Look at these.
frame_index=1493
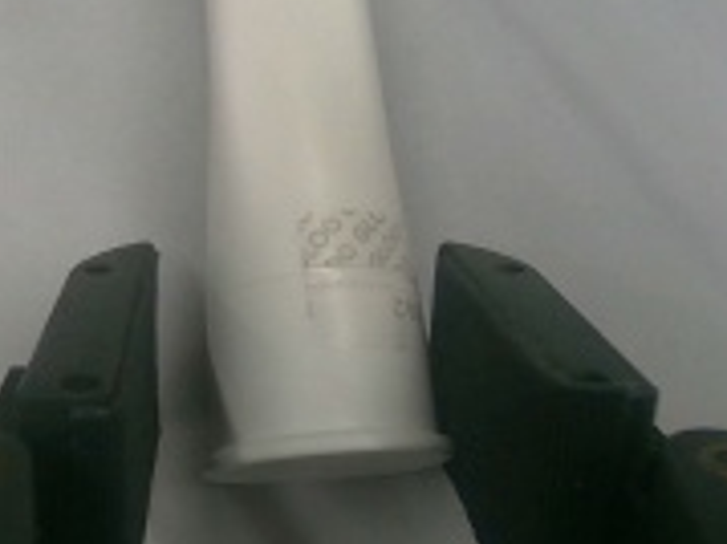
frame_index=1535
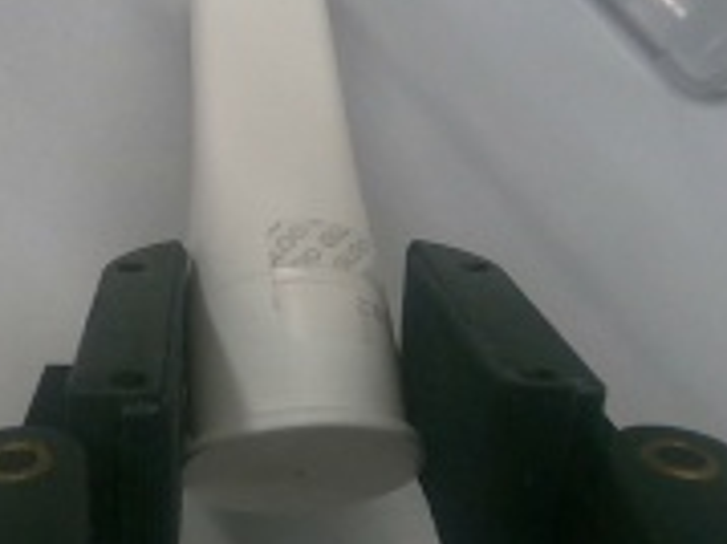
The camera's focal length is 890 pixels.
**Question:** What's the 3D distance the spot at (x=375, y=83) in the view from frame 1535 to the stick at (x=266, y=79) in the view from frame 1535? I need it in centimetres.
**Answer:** 5.3 centimetres

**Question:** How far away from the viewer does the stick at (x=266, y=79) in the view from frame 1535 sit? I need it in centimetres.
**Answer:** 9.8 centimetres

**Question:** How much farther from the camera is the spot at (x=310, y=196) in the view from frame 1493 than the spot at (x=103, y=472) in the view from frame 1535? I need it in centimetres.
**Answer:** 2.6 centimetres

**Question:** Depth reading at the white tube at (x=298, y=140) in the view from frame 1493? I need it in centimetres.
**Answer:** 9.6 centimetres

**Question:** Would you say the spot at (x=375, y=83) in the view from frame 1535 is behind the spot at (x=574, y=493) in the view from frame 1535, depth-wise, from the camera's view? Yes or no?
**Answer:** Yes

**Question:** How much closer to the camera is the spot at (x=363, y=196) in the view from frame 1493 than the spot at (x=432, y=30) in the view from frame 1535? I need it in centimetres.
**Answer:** 6.0 centimetres

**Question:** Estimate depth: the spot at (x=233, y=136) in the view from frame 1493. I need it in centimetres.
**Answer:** 9.7 centimetres

